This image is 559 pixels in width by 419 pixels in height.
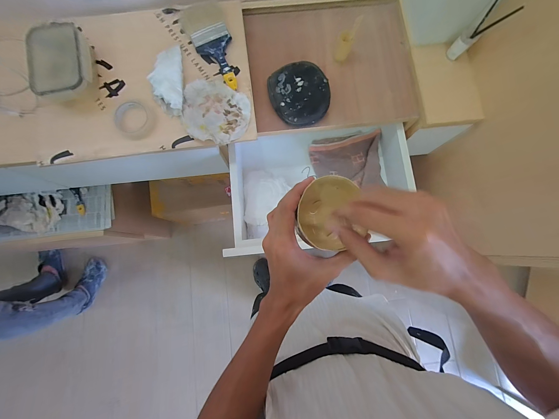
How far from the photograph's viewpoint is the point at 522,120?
0.547 meters

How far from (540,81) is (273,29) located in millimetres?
644

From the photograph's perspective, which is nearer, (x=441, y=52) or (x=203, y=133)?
(x=203, y=133)

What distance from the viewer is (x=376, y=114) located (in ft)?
2.062

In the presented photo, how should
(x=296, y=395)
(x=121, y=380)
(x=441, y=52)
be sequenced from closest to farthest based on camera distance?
(x=296, y=395) → (x=441, y=52) → (x=121, y=380)

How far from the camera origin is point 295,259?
0.252 m

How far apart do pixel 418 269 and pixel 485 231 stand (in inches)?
26.82

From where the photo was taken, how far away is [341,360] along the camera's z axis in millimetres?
335

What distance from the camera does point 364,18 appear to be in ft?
2.217

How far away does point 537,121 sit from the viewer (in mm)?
517

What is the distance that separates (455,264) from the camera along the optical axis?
19.2 centimetres

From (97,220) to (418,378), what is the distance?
98.8cm

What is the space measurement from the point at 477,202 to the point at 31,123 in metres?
1.192

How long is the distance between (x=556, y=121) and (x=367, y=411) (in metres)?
0.655

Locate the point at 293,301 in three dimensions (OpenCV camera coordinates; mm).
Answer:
(16, 104, 268)

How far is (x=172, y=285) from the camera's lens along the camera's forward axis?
133.8 cm

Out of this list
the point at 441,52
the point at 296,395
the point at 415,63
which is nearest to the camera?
the point at 296,395

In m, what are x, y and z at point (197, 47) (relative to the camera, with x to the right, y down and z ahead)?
(-0.207, -0.409, 0.597)

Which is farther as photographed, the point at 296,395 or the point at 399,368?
the point at 399,368

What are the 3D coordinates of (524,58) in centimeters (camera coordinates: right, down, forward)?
(53.5, -32.9, 51.6)

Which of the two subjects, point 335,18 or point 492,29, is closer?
point 492,29

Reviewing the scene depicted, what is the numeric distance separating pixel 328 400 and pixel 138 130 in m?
0.633

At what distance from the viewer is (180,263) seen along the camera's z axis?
1345 mm
